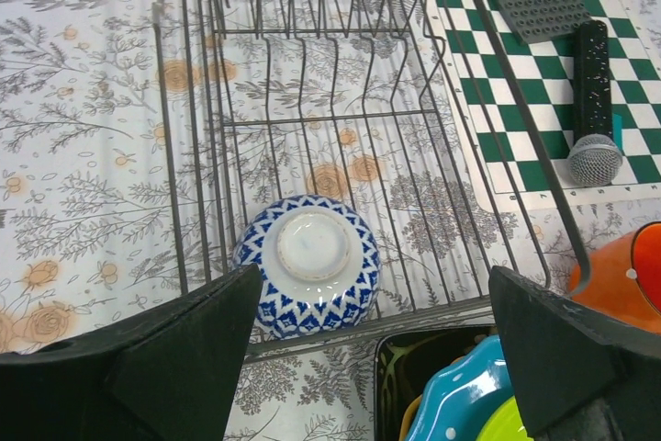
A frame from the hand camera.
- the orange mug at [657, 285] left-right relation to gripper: Right
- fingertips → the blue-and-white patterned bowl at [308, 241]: 122 mm
